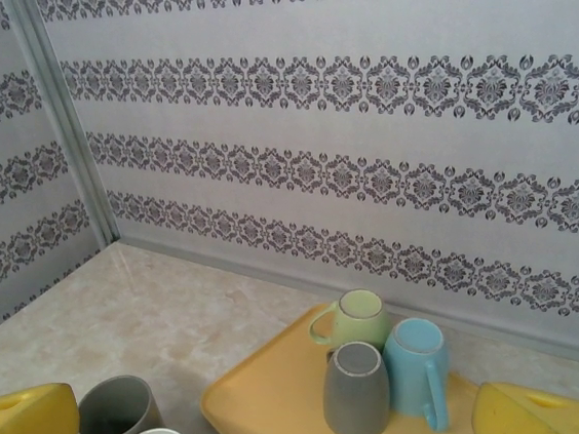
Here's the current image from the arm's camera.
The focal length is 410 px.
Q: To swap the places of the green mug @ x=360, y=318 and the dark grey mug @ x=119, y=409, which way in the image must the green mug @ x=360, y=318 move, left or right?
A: left
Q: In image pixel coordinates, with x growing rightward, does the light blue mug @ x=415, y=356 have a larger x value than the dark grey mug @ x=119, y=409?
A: yes
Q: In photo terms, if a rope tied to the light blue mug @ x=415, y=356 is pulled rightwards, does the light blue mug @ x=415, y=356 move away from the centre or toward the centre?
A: away from the centre
